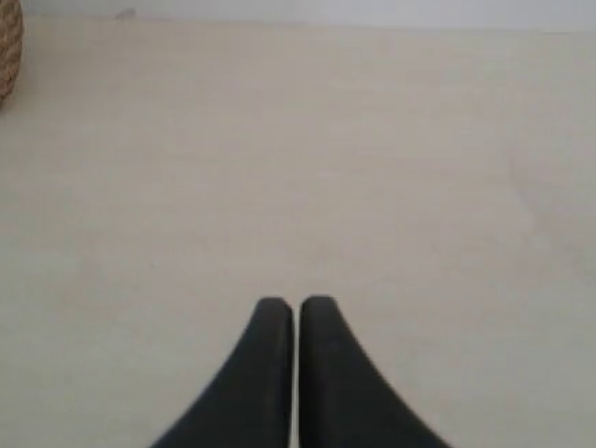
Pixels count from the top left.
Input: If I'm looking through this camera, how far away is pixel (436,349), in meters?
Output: 0.348
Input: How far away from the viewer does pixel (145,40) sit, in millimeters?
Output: 637
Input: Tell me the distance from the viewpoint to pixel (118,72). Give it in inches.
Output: 23.0
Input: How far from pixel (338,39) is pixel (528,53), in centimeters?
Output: 17.8
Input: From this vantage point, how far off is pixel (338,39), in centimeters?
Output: 64.4
